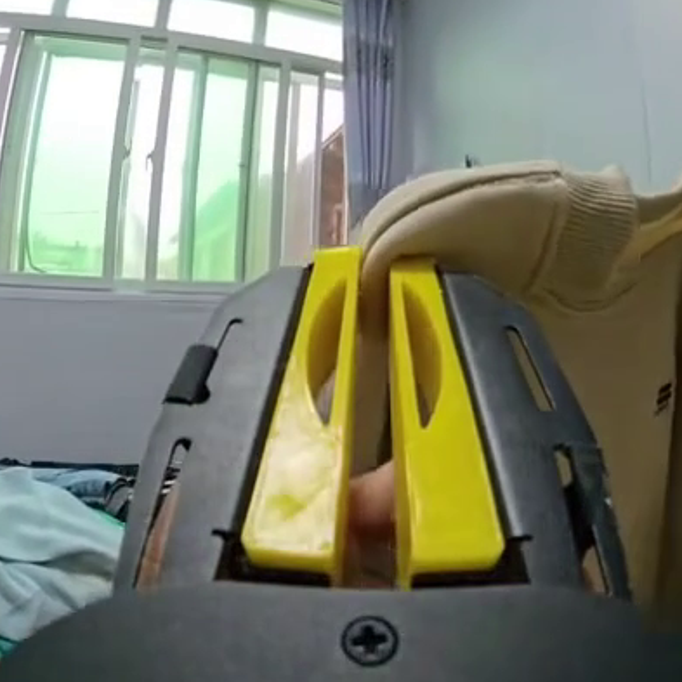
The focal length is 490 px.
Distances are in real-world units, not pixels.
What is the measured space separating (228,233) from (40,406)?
163.2cm

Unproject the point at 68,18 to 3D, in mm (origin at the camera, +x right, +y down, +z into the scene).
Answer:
(-1841, -2018, 2463)

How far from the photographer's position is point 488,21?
8.383 feet

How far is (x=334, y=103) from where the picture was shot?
11.324 ft

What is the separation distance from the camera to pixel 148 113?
284.8 cm

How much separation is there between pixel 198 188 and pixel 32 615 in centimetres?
280.9

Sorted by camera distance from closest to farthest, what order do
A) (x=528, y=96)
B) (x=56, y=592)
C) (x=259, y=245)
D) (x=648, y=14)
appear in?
(x=56, y=592) → (x=648, y=14) → (x=528, y=96) → (x=259, y=245)

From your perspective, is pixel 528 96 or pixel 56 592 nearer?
pixel 56 592

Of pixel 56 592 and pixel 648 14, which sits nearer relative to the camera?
pixel 56 592

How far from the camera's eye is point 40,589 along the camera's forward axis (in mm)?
809

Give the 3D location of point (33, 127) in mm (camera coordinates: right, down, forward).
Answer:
(-1960, -1254, 2537)

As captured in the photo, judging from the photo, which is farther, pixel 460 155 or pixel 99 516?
pixel 460 155

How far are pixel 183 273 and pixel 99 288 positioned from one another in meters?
0.554

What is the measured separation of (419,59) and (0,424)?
3.729 m

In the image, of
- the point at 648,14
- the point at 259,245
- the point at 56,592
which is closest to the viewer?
the point at 56,592

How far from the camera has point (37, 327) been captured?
8.355 ft

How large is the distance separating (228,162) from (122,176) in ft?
2.411

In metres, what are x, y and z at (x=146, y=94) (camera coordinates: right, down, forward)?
(-1.319, -1.581, 2.830)

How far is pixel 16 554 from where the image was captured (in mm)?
833

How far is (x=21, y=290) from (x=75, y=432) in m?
0.878

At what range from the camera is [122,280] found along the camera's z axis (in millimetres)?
2860

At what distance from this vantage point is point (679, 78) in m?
1.569

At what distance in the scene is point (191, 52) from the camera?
295.0cm
